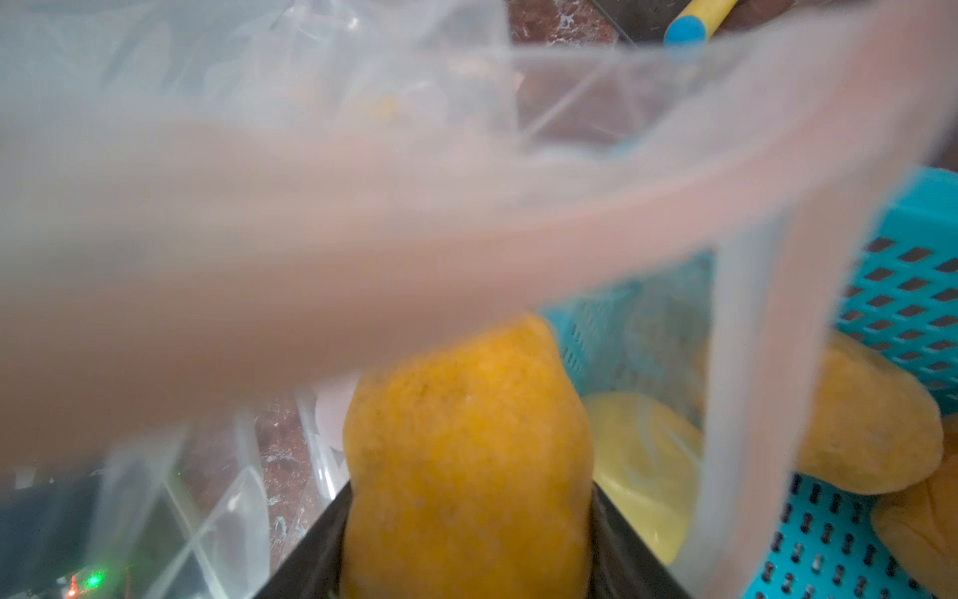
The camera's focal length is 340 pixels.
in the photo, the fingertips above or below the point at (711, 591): above
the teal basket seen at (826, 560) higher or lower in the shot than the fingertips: lower
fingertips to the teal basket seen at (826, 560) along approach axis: 0.037 metres
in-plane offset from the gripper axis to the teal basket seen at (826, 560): 0.183 metres to the right, then 0.099 metres down
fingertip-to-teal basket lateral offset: 0.183 metres to the right
